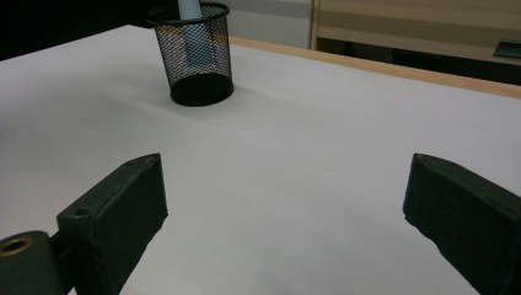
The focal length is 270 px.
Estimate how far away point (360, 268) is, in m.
0.164
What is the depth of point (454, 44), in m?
1.148
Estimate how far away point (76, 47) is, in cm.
51.8
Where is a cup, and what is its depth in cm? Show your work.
Position in the image: (194, 52)
Endpoints: (162, 54), (229, 51)
Apparent size = √((229 - 162)² + (54 - 51)²) = 67 px
Physical size ≈ 7.6 cm
Distance from the camera = focal length × physical size / apparent size = 270 × 7.6 / 67 = 30.6 cm
